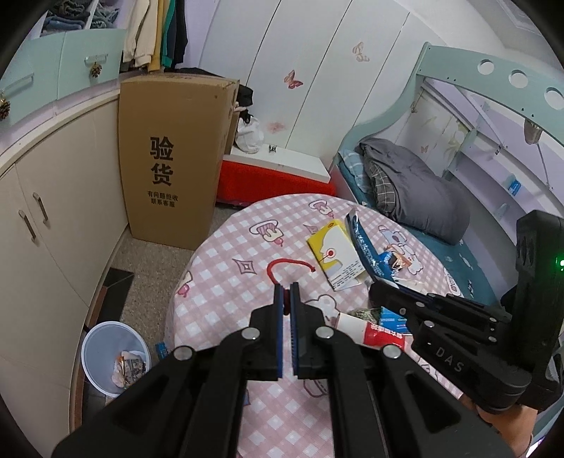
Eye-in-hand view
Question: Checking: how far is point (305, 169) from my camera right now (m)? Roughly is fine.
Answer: Approximately 1.28 m.

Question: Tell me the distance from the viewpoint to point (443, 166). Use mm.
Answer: Approximately 1565 mm.

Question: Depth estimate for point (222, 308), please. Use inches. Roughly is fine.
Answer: Approximately 8 in.

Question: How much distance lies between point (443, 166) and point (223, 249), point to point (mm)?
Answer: Approximately 2149 mm.

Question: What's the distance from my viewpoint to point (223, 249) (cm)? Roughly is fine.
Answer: Approximately 27 cm.

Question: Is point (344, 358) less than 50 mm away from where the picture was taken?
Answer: Nope.

